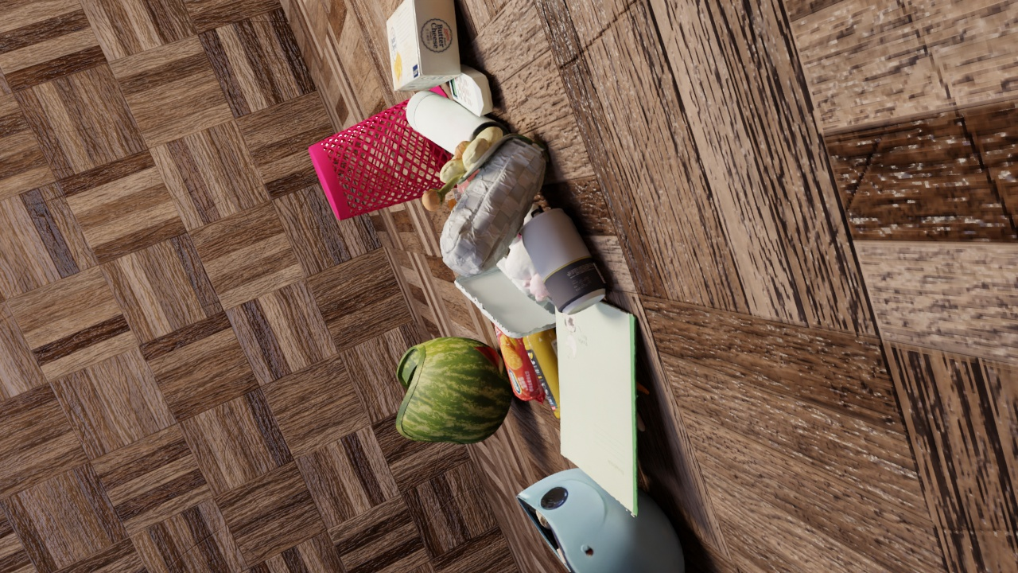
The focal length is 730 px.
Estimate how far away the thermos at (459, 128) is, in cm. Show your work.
Opposite edges: (406, 104), (496, 147)
True size across the line of sight ~ 13.9 cm
Size in the image = sqrt((496 - 406)**2 + (147 - 104)**2) = 100 px
Depth = focal length * true size / size in the image = 730 * 13.9 / 100 = 101.5 cm
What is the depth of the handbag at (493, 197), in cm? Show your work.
Opposite edges: (523, 136), (456, 275)
True size across the line of sight ~ 18.5 cm
Size in the image = sqrt((523 - 456)**2 + (275 - 136)**2) = 154 px
Depth = focal length * true size / size in the image = 730 * 18.5 / 154 = 87.7 cm
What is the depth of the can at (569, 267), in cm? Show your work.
Opposite edges: (537, 212), (586, 308)
True size across the line of sight ~ 12.6 cm
Size in the image = sqrt((586 - 537)**2 + (308 - 212)**2) = 108 px
Depth = focal length * true size / size in the image = 730 * 12.6 / 108 = 85.2 cm
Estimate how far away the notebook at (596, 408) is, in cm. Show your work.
Opposite edges: (603, 302), (606, 491)
True size across the line of sight ~ 23.6 cm
Size in the image = sqrt((606 - 603)**2 + (491 - 302)**2) = 189 px
Depth = focal length * true size / size in the image = 730 * 23.6 / 189 = 91.2 cm
